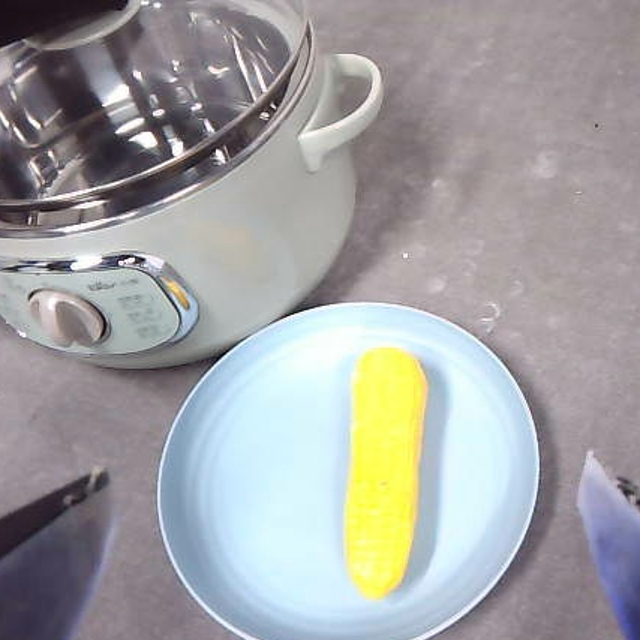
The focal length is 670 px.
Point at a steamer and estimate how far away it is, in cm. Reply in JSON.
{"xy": [267, 242], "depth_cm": 37.0}
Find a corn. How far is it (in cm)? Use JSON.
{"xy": [387, 466], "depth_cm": 32.9}
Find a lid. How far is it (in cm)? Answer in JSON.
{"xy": [162, 89], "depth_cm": 48.7}
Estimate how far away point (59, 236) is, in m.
0.325
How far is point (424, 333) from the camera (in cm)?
39.7
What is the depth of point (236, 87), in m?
0.474
